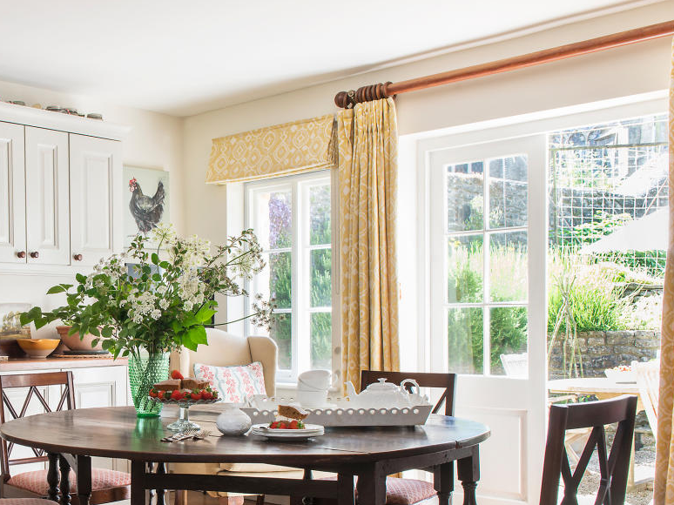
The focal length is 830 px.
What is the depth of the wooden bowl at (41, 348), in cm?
466.4
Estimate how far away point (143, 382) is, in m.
2.889
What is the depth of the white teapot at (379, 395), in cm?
261.1
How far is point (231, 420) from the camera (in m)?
2.494
